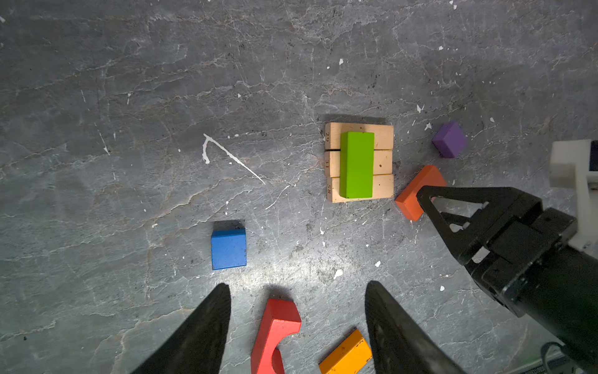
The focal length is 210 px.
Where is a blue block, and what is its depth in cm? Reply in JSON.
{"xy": [229, 248], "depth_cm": 18.8}
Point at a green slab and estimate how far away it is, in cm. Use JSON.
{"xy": [357, 164], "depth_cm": 20.3}
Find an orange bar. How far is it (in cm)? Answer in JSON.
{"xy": [346, 356], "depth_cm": 23.2}
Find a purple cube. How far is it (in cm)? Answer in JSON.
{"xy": [449, 139], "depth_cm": 25.0}
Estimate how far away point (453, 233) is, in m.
0.18
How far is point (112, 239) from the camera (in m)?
0.18
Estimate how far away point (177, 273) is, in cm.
19.2
